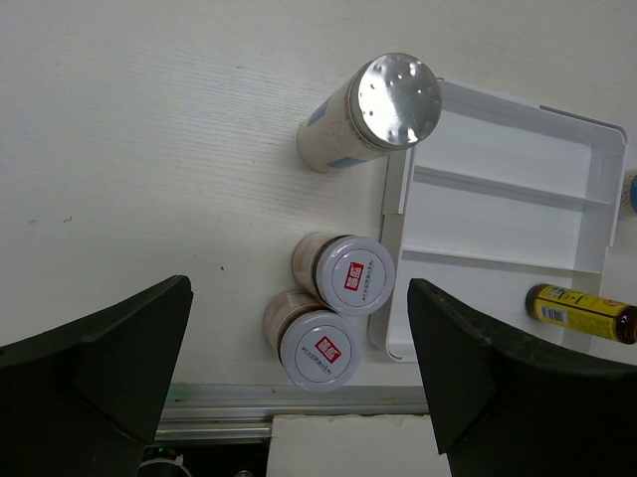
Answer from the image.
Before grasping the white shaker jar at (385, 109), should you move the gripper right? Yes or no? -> yes
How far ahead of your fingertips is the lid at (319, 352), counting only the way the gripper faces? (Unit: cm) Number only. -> 3.9
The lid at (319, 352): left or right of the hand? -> right
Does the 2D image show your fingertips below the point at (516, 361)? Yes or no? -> no
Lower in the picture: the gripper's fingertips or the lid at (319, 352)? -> the lid at (319, 352)
